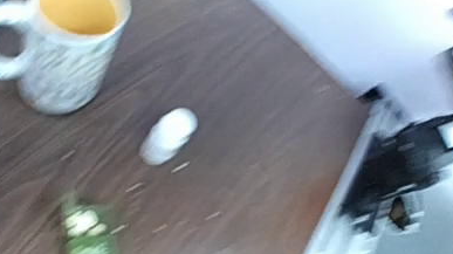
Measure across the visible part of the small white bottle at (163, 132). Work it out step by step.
Real size ≈ 3.6 cm
Edge pixels: (154, 124), (181, 148)
Apparent size = √((181 − 154)² + (148 − 124)²) = 36 px
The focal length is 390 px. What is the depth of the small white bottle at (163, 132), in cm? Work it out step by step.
Depth = focal length × real size / apparent size = 390 × 3.6 / 36 = 39.0 cm
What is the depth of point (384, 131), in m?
0.674
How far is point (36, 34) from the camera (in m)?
0.293
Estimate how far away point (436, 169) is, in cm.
46.4
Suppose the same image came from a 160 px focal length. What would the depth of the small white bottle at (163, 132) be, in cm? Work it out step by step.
Depth = focal length × real size / apparent size = 160 × 3.6 / 36 = 16.0 cm
